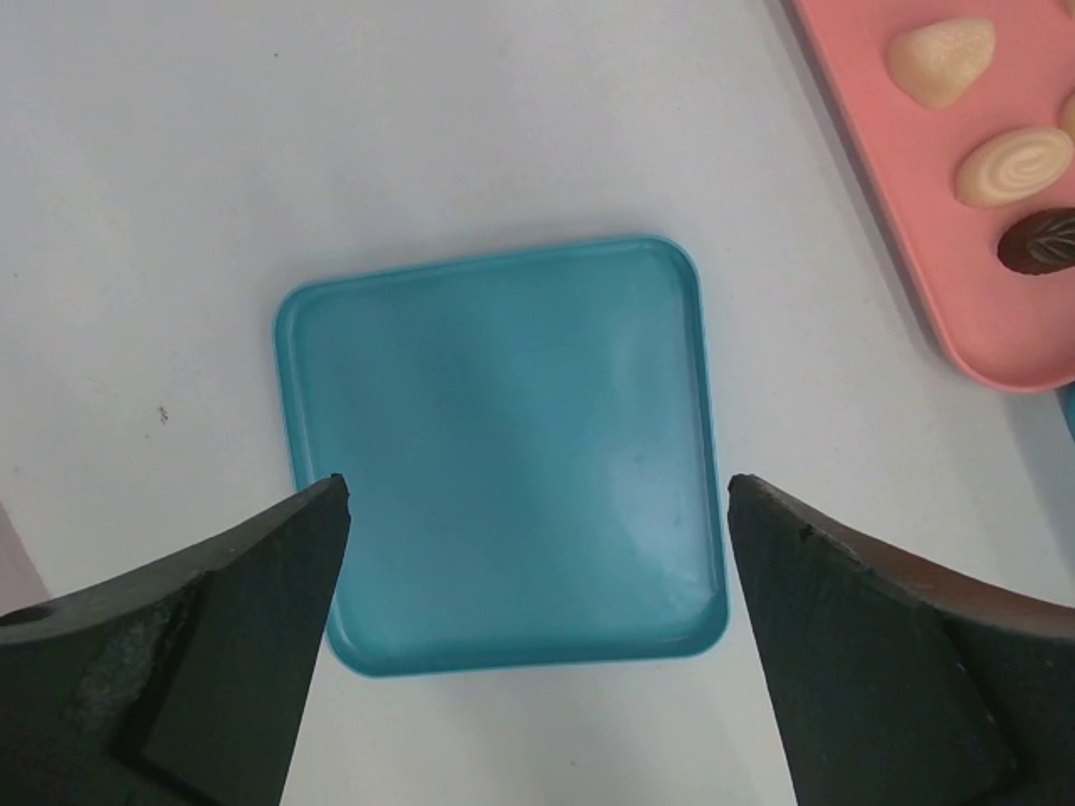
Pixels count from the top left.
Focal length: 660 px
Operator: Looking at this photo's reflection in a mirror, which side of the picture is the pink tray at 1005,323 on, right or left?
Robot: left
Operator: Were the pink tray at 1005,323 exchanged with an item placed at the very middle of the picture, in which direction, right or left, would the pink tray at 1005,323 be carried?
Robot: left
